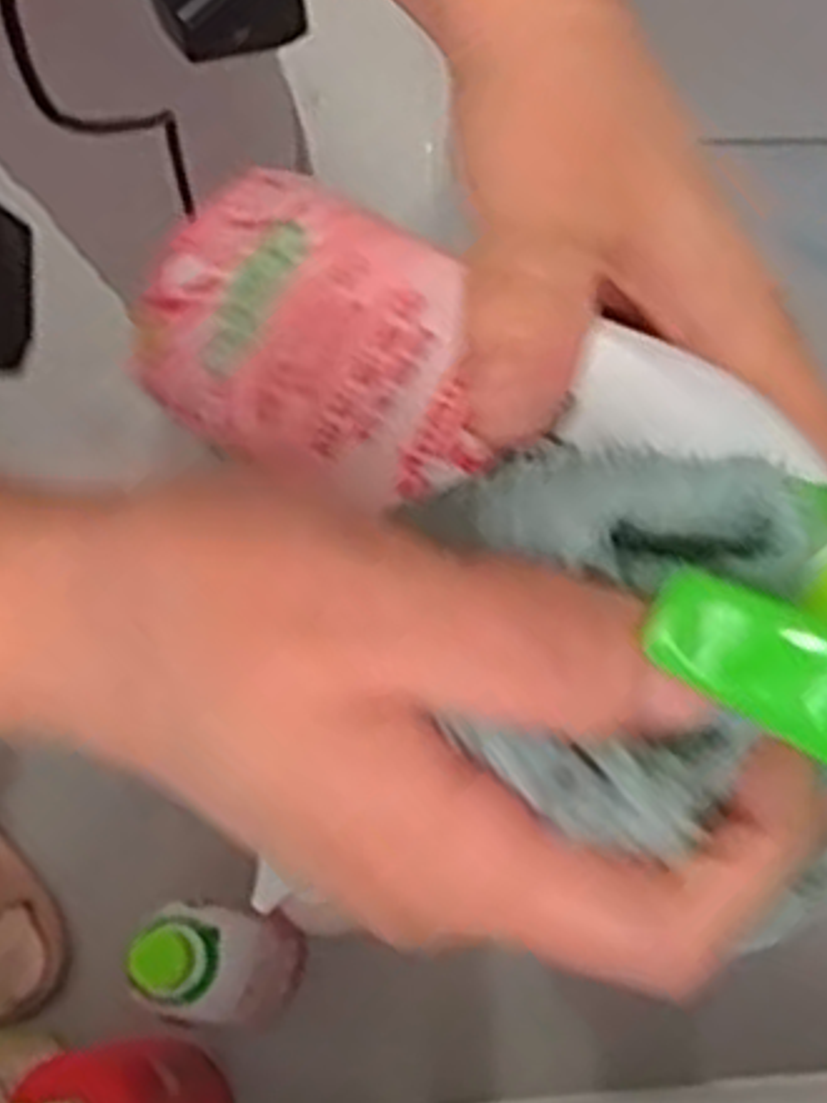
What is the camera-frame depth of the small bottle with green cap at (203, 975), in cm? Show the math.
Edge pixels: (124, 965), (305, 965)
Real size across the view ≈ 10.5 cm
Apparent size = 305 − 124 = 181 px
Focal length ≈ 1460 px
Distance = focal length × real size / apparent size = 1460 × 10.5 / 181 = 84.7 cm
